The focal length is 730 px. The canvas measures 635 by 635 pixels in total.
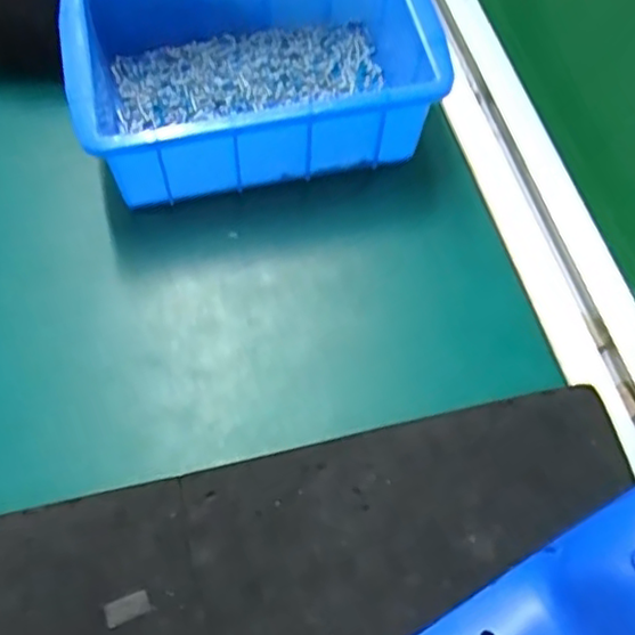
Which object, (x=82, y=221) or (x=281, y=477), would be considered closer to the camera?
(x=281, y=477)

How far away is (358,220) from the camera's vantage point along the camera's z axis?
1.065ft

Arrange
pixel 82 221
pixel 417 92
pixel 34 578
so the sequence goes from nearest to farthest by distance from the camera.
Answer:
pixel 34 578
pixel 417 92
pixel 82 221

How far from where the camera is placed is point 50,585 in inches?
9.68

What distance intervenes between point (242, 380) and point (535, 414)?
0.112 metres

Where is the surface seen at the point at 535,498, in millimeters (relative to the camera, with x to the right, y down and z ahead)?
(76, 63, 262)

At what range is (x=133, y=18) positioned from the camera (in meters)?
0.323

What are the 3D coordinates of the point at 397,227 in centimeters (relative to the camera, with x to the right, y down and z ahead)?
(3.5, -4.0, 32.3)

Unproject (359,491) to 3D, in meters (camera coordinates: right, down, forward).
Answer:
(0.015, 0.062, 0.263)

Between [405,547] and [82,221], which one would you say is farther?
[82,221]

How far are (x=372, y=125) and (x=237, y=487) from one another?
15.1 cm

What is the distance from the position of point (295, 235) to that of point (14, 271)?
122 mm

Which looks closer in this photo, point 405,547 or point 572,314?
point 405,547

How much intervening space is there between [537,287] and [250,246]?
124 mm

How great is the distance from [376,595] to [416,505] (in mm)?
33

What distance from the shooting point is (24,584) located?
0.805 feet

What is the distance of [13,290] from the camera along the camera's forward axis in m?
0.302

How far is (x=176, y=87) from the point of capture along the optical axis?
33.4 centimetres

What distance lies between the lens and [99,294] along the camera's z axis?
0.301 metres

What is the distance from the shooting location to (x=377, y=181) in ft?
1.085

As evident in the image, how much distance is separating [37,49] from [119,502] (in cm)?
21.6

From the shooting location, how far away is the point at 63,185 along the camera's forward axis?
321 millimetres

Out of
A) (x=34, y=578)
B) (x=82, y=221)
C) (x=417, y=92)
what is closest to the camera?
(x=34, y=578)
